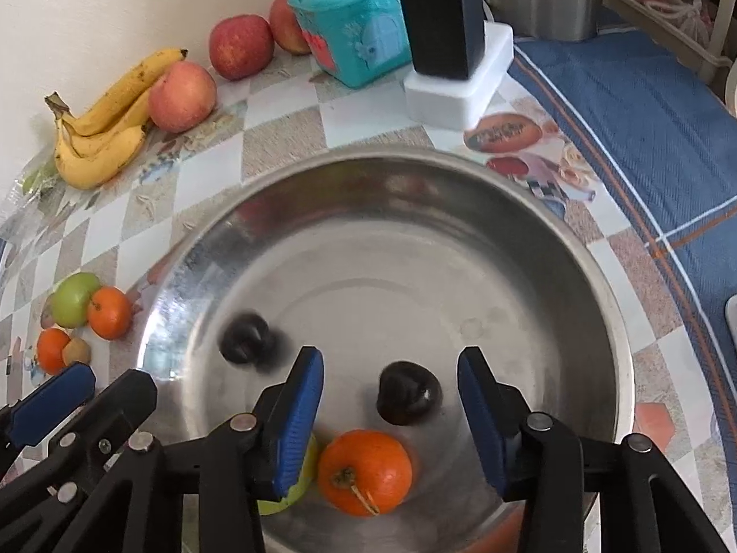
[request] How long would a straight line from the teal box at 349,12 to the tangerine at 365,468 be?
Options: 39 mm | 74 mm | 139 mm | 262 mm
[reply] 262 mm
[request] For a two-finger grasp, how wide is the dark fruit at 410,390?
Options: 26 mm | 14 mm | 48 mm | 7 mm
[reply] 26 mm
[request] Estimate depth: the dark fruit at 410,390.
Options: 133 mm | 259 mm | 507 mm
[reply] 133 mm
[request] Given the teal box and the tangerine at 365,468, return the one closer to the camera.
Options: the tangerine | the teal box
[reply] the tangerine
